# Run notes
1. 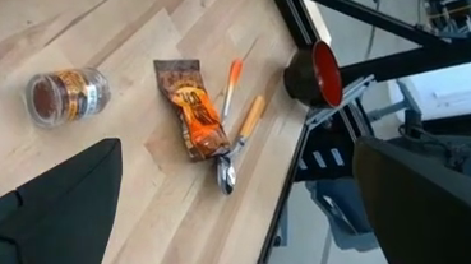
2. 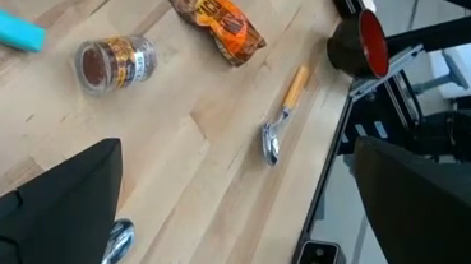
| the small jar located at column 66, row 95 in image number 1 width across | 3.7 centimetres |
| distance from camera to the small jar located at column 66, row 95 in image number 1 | 30.4 centimetres |
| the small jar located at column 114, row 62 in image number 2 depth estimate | 30.4 centimetres |
